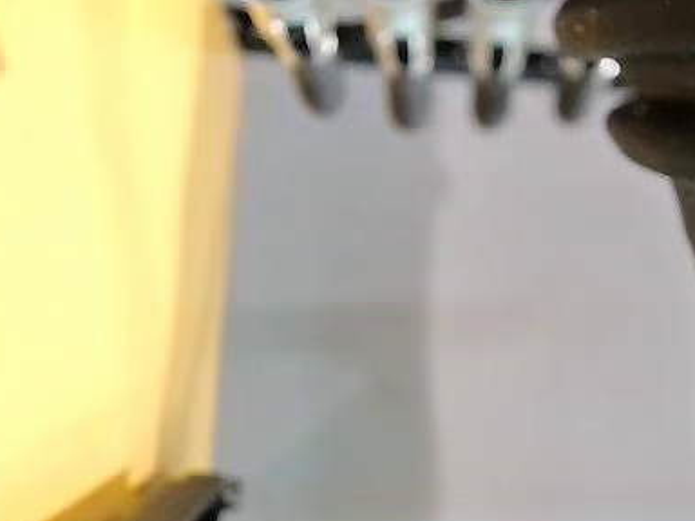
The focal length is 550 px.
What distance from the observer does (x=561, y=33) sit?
0.231ft

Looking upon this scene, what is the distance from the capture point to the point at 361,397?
2.416 ft

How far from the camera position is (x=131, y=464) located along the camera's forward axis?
0.344m

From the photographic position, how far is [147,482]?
1.240ft

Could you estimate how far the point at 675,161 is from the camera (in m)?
0.059

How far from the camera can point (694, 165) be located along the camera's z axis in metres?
0.055

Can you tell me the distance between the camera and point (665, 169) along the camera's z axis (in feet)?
0.201

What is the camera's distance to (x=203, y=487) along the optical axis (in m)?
0.310
